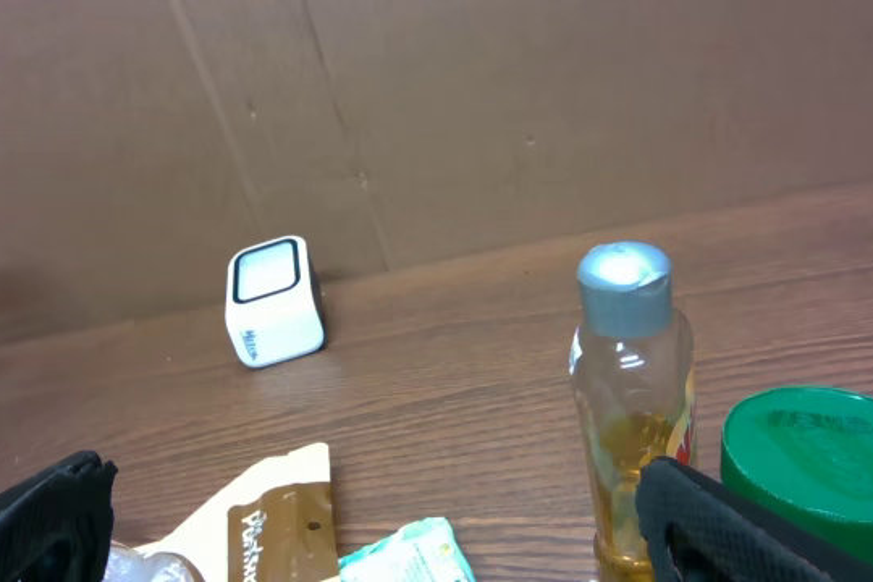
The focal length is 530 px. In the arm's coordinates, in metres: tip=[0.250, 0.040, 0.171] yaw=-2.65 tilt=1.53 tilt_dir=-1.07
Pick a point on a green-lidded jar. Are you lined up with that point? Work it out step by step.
Green-lidded jar: pixel (823, 461)
Going straight down, the gripper lands: below the picture
Offset right in the picture ≈ 0.131 m
Offset up in the picture ≈ 0.068 m
Picture right, in the arm's axes = (cos(yaw), sin(yaw)) = (cos(-2.65), sin(-2.65)) = (-0.882, -0.472)
Picture up, in the arm's axes = (-sin(yaw), cos(yaw)) = (0.472, -0.882)
Move = offset right · picture right + offset up · picture up = 0.131 · (-0.882, -0.472) + 0.068 · (0.472, -0.882) = (-0.083, -0.122) m
Goal = tip + move = (0.250, 0.040) + (-0.083, -0.122) = (0.167, -0.082) m
Distance to move = √((-0.083)² + (-0.122)²) = 0.148 m
Lined up (within 0.02 m)? 0.148 ≥ 0.02, so no
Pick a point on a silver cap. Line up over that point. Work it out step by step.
Silver cap: pixel (626, 293)
Going straight down, the gripper lands: below the picture
Offset right in the picture ≈ 0.075 m
Offset up in the picture ≈ 0.088 m
Picture right, in the arm's axes = (cos(yaw), sin(yaw)) = (cos(-2.65), sin(-2.65)) = (-0.882, -0.472)
Picture up, in the arm's axes = (-sin(yaw), cos(yaw)) = (0.472, -0.882)
Move = offset right · picture right + offset up · picture up = 0.075 · (-0.882, -0.472) + 0.088 · (0.472, -0.882) = (-0.025, -0.113) m
Goal = tip + move = (0.250, 0.040) + (-0.025, -0.113) = (0.225, -0.073) m
Distance to move = √((-0.025)² + (-0.113)²) = 0.116 m
Already lined up (within 0.02 m)? 0.116 ≥ 0.02, so no
